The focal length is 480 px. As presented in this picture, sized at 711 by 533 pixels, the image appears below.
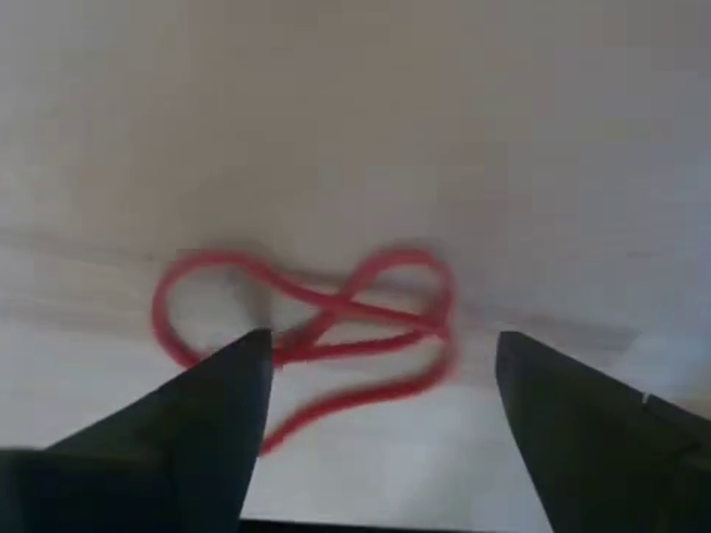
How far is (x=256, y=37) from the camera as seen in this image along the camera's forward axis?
0.078 meters

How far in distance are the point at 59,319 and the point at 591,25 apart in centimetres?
12.0

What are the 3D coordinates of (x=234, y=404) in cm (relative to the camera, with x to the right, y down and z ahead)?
(-1.7, 2.0, 6.8)

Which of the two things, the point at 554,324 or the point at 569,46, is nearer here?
the point at 569,46

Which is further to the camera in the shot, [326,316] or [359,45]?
[326,316]

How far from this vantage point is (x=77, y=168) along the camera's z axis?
0.280 feet

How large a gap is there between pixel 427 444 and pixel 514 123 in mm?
95

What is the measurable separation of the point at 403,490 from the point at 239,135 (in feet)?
0.405

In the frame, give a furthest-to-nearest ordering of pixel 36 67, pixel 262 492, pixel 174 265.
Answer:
pixel 262 492 → pixel 174 265 → pixel 36 67

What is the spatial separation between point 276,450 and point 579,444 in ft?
0.288

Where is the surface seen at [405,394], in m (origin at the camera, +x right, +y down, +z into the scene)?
(0.013, 0.034, 0.130)

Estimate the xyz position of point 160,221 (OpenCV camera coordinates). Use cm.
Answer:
(-3.8, -0.9, 9.3)

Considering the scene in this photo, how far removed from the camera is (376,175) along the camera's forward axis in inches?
3.72

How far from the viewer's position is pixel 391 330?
0.383 ft

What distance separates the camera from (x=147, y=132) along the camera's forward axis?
84mm

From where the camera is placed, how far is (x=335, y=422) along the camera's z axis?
13.3 cm

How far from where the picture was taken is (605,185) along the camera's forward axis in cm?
10.3

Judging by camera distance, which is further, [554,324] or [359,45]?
[554,324]

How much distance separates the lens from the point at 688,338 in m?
0.133

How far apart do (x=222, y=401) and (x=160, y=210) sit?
4.5cm

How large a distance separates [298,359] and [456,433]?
5.7cm

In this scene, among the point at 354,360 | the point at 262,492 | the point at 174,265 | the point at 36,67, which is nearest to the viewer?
the point at 36,67

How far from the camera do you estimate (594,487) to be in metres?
0.070
